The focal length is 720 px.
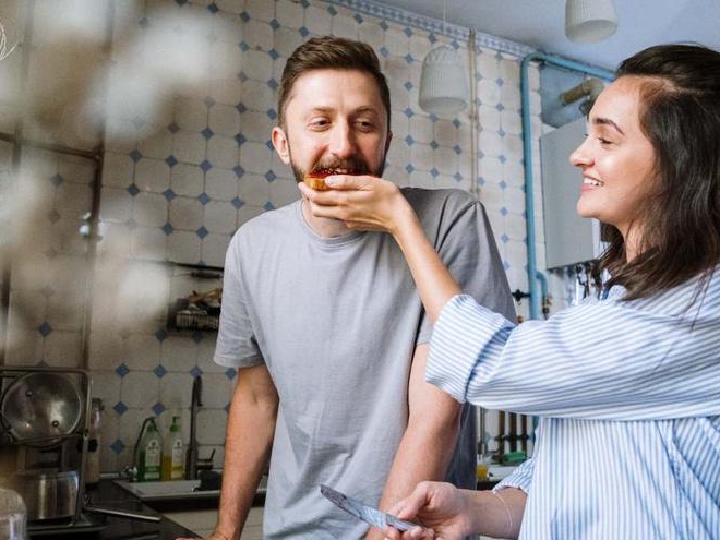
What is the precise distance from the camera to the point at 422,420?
1.17 metres

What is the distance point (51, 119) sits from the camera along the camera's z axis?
10.7 feet

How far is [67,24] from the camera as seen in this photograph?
334cm

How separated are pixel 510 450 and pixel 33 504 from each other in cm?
284

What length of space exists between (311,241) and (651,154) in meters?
0.65

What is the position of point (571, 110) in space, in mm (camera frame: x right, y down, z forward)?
(1418, -1070, 4804)

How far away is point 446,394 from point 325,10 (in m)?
3.33

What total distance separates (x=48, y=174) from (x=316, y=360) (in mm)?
2422

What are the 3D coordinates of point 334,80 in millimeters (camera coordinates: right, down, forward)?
(-48, -356, 1344)

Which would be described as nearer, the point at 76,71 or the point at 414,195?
the point at 414,195

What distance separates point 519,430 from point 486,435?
256mm

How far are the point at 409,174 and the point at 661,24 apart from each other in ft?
6.02

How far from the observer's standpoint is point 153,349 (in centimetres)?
334

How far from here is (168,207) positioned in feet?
11.4

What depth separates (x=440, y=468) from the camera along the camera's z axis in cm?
116

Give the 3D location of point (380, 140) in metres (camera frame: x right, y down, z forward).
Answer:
(0.04, -0.25, 1.37)

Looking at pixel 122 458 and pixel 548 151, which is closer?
pixel 122 458

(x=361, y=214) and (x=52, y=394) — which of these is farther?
(x=52, y=394)

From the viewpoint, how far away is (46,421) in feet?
7.76

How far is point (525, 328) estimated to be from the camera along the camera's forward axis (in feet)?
3.33

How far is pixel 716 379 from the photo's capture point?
922 millimetres

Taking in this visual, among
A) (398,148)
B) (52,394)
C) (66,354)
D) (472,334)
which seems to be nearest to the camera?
(472,334)

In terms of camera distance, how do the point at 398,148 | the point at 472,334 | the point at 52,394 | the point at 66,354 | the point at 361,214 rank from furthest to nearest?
the point at 398,148 → the point at 66,354 → the point at 52,394 → the point at 361,214 → the point at 472,334
